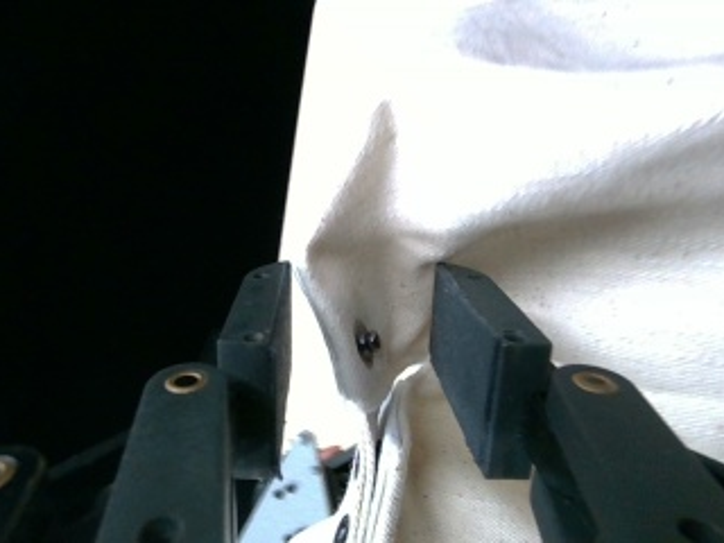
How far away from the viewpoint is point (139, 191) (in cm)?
104.2

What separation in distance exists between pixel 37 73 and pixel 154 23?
0.264 metres

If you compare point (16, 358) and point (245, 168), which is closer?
point (16, 358)

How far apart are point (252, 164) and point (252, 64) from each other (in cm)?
23.5

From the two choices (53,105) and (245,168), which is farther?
(245,168)

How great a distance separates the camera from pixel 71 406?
39.82 inches

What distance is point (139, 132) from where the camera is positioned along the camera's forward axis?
1.030 m

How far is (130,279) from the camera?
1.056m

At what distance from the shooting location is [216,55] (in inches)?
43.30

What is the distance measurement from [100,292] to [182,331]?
20.0cm

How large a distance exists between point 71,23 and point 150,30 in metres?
0.154

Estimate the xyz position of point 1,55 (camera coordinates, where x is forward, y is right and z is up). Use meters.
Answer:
(0.882, -0.693, 0.416)

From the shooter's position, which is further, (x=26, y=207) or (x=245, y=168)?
(x=245, y=168)

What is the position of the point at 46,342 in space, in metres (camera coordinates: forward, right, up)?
(0.977, -0.663, -0.150)

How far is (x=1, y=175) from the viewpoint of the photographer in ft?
2.967

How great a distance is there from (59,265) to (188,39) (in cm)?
56.9

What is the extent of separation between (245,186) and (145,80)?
1.031ft

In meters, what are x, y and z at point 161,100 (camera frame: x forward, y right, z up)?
(1.046, -0.441, 0.377)

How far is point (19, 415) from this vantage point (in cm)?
96.0

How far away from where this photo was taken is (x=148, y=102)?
1032 millimetres

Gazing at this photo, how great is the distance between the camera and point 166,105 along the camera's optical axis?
1.053 metres
